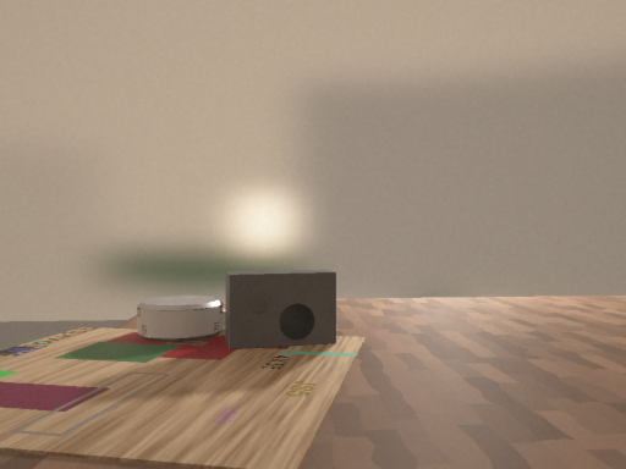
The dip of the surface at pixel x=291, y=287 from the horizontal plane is 90 degrees.
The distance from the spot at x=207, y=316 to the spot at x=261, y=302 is 0.068 m.
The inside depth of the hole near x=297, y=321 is 0.032 m.
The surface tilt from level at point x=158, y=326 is 90 degrees.
